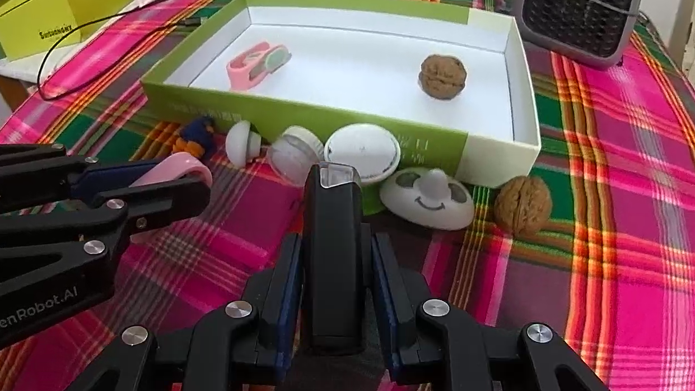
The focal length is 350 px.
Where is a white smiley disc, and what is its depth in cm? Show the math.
Pixel: (427, 201)
Edge pixels: (420, 226), (435, 168)
Span in the image = sqrt((435 - 420)**2 + (226 - 168)**2) = 60 px
Real span ~ 2.6 cm
Distance from the camera = focal length * real span / span in the image = 350 * 2.6 / 60 = 15.2 cm
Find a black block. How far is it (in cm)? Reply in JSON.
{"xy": [333, 246], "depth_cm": 10.6}
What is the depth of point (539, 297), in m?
0.127
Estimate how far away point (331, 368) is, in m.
0.118
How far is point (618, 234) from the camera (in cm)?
13.8
